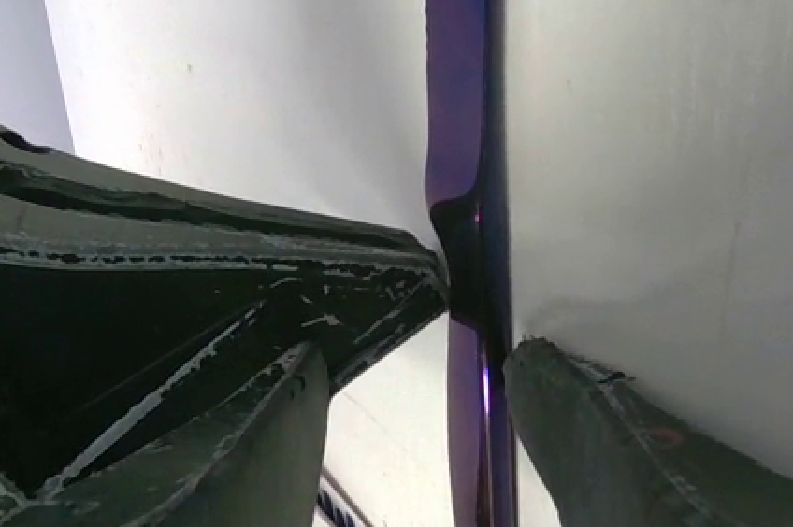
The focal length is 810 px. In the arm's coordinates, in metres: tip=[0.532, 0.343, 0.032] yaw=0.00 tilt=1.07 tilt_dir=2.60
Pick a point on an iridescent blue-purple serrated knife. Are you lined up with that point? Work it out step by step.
Iridescent blue-purple serrated knife: at (464, 176)
Where the gripper would land if lowered vertically: (433, 349)
Error right in the image ≈ -0.003 m
Error up in the image ≈ 0.031 m
Image right, in the arm's axes = (cos(yaw), sin(yaw)) = (cos(0.00), sin(0.00)) = (1.000, 0.000)
Image up, in the arm's axes = (-sin(yaw), cos(yaw)) = (0.000, 1.000)
Move = error right · image right + error up · image up = -0.003 · (1.000, 0.000) + 0.031 · (0.000, 1.000) = (-0.003, 0.031) m
Goal = tip + move = (0.532, 0.343) + (-0.003, 0.031) = (0.529, 0.374) m
Length of the move = √((-0.003)² + 0.031²) = 0.031 m
Lined up (within 0.02 m)? 0.031 ≥ 0.02, so no
